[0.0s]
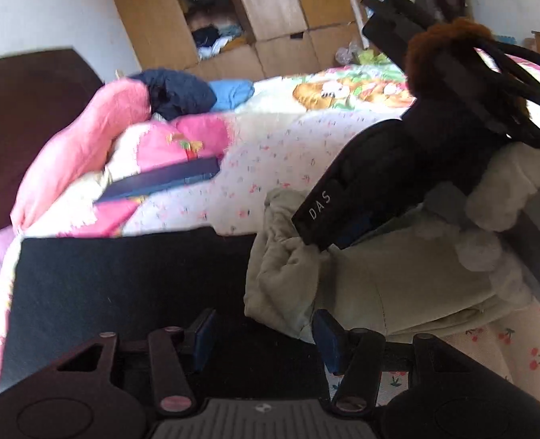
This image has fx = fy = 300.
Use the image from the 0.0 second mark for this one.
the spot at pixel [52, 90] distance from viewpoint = 77 cm.
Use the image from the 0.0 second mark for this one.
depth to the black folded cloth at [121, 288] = 17 cm.
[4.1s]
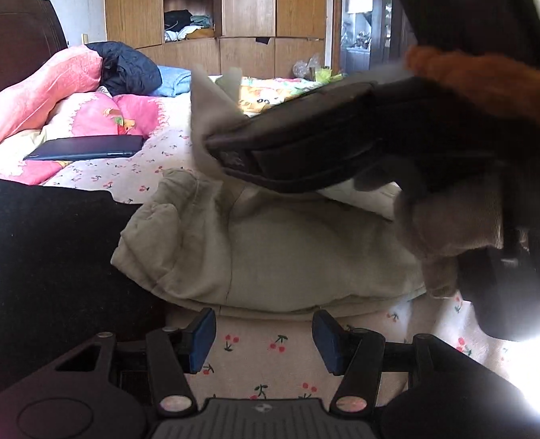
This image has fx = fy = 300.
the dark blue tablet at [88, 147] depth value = 49 cm.
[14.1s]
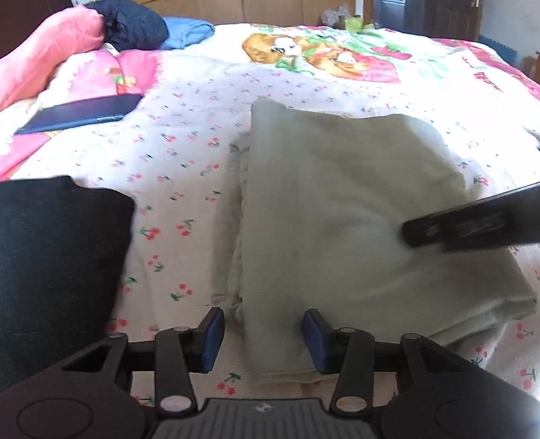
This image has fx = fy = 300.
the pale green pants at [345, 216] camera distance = 18 cm.
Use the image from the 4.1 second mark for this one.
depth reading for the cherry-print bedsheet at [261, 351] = 18 cm.
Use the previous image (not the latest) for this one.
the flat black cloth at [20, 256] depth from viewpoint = 16 cm.
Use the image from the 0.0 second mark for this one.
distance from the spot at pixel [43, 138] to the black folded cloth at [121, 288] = 82 cm.
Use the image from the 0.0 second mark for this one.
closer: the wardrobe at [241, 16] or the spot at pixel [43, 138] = The spot at pixel [43, 138].
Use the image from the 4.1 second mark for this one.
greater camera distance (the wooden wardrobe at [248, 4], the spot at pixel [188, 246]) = The wooden wardrobe at [248, 4].
